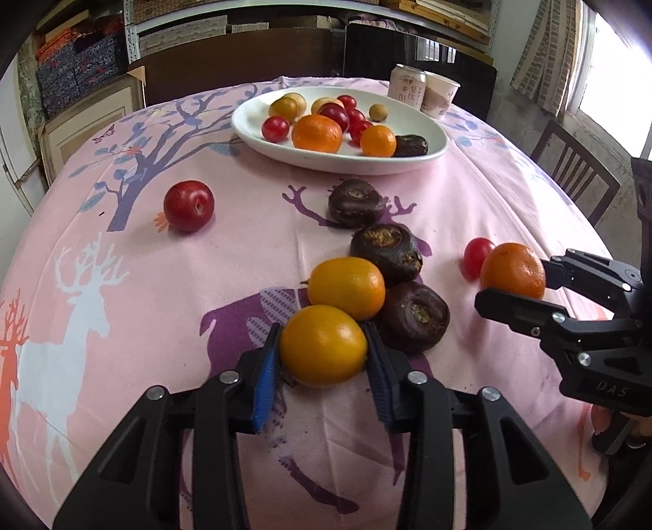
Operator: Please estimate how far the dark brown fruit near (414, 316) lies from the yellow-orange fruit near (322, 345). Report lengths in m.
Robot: Approximately 0.057 m
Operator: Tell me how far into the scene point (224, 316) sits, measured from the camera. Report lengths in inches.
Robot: Approximately 5.3 in
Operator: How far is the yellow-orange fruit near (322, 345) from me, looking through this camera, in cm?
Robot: Approximately 9.4 cm
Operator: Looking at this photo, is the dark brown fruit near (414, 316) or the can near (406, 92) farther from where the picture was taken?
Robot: The can
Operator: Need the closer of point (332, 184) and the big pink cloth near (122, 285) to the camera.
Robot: The big pink cloth near (122, 285)
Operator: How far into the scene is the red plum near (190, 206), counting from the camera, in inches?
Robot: Approximately 5.9 in
